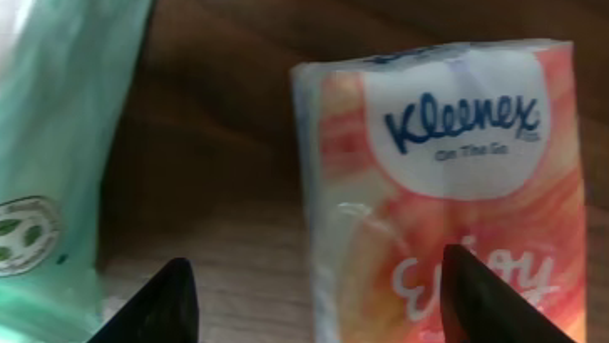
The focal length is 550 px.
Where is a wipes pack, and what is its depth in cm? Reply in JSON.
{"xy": [437, 127], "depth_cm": 9.2}
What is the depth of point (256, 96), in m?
0.116
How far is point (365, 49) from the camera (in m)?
0.121
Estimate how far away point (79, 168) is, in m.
0.084
